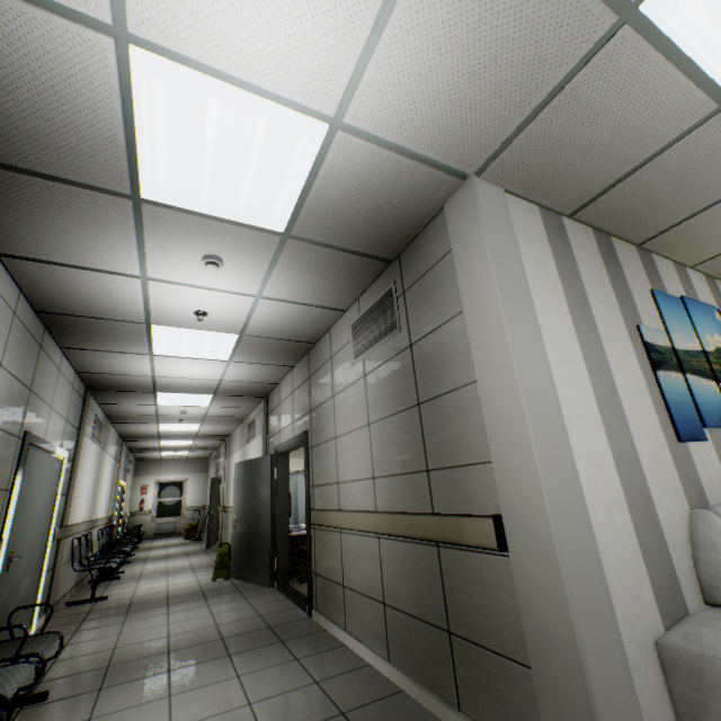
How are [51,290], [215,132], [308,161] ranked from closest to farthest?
[215,132] → [308,161] → [51,290]

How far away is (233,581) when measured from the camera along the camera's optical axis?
6.35 metres

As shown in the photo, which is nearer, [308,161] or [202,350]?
[308,161]

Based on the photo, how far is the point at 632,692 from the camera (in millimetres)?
1585

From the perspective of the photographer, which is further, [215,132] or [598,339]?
[598,339]

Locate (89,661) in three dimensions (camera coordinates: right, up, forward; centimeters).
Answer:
(-262, -292, 349)

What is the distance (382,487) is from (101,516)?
8.90 meters

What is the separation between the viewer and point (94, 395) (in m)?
6.45

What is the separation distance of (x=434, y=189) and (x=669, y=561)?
105 inches

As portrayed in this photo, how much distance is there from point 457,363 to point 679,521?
64.8 inches

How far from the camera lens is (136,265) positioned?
3037mm

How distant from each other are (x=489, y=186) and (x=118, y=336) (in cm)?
425

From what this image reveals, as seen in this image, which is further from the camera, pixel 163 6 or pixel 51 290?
pixel 51 290

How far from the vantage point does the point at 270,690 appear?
2727 mm

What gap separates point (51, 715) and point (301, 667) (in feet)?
5.89

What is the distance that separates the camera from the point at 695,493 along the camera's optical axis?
2.40 metres

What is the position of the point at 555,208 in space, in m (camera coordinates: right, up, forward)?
(1.50, 1.17, 2.77)

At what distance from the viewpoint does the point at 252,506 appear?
643 centimetres

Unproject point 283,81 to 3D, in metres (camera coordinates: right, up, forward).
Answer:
(-0.38, 1.37, 1.77)

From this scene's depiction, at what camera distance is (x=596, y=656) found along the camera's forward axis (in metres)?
1.56

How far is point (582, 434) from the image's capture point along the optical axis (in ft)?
6.81

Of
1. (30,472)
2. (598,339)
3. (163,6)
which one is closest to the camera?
(163,6)

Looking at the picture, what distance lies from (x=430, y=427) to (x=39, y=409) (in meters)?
4.33
